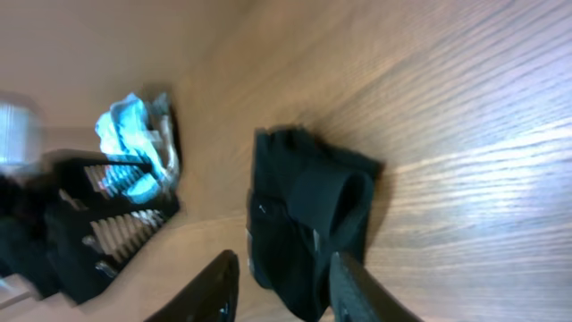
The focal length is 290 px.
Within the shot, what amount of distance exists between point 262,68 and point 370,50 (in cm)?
21.5

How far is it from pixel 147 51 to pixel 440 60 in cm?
56.1

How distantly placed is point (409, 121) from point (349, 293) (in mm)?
298

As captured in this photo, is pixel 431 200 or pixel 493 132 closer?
pixel 493 132

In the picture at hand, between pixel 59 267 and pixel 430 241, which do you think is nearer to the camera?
pixel 59 267

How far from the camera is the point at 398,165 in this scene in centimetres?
33.7

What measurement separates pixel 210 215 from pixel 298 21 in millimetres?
424

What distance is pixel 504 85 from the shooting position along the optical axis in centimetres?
26.6

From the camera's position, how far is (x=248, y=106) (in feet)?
1.788

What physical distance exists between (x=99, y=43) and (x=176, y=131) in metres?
0.274

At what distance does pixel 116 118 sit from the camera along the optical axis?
26.32 inches

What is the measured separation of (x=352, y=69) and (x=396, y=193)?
0.561 ft

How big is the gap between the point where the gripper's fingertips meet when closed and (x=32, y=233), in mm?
181

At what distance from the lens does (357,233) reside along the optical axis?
0.338m

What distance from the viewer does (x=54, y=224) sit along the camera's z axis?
172 millimetres

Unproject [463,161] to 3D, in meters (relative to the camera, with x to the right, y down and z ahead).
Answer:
(0.181, 0.002, 0.289)

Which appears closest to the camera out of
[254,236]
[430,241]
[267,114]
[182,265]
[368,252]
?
[430,241]

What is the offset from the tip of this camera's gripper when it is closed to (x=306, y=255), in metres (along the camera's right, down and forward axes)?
(0.030, 0.090, 0.283)

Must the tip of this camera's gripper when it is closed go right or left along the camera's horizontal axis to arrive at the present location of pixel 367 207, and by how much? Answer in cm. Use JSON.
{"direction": "right", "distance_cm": 9.7}

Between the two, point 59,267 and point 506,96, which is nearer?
point 59,267

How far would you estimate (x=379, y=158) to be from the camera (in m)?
0.354

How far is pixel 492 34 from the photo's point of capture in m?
0.273

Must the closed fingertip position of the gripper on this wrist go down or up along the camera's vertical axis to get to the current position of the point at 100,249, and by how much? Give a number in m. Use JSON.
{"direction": "down", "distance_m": 0.023}

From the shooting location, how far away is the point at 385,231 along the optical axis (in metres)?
0.346

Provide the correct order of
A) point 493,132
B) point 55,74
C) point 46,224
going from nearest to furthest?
point 46,224 → point 493,132 → point 55,74

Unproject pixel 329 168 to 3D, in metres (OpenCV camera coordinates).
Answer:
(0.051, 0.010, 0.324)

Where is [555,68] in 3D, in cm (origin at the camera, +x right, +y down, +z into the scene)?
(22.8, -7.7, 24.1)
